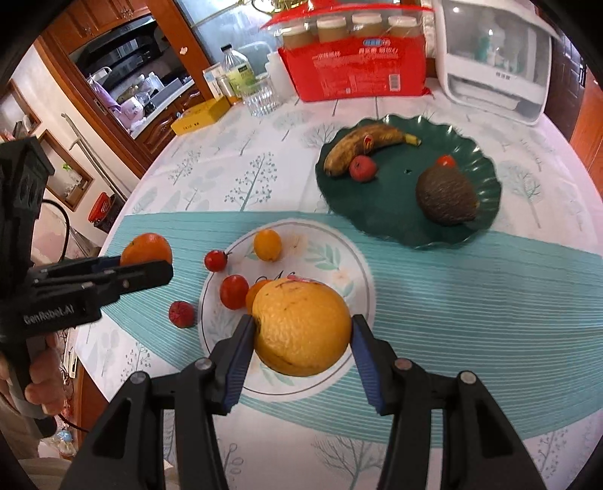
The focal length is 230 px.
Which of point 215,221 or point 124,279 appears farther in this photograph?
point 215,221

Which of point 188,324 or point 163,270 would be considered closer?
point 163,270

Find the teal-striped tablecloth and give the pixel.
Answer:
(471, 287)

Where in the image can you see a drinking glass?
[262,96]

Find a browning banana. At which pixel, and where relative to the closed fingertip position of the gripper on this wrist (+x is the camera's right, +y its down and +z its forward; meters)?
[368,145], offset (0.085, -0.186, 0.140)

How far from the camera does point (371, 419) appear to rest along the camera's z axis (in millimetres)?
159

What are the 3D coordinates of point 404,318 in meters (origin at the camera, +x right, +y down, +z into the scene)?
(0.094, 0.055, 0.192)

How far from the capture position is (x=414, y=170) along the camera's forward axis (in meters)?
0.256

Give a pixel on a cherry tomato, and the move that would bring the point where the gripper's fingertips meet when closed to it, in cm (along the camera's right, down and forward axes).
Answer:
(216,260), offset (-10.4, -3.5, 13.2)

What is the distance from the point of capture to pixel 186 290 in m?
0.280

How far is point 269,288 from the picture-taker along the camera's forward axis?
11.4cm

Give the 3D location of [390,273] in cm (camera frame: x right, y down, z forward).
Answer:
(8.7, 1.4, 21.6)

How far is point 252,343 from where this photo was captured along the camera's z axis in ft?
0.343

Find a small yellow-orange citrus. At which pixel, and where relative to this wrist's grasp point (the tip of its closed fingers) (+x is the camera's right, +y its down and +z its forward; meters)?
[267, 245], offset (-0.039, -0.051, 0.113)

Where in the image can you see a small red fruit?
(363, 169)

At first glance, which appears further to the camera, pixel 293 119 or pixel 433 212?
pixel 293 119

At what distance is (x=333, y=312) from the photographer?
0.104 m

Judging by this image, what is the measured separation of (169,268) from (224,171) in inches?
11.64

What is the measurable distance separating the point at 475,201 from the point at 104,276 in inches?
11.90

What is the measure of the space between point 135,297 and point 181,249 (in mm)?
123

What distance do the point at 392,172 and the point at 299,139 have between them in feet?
0.599

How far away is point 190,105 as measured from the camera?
1.342 meters

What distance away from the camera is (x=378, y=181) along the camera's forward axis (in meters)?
0.264
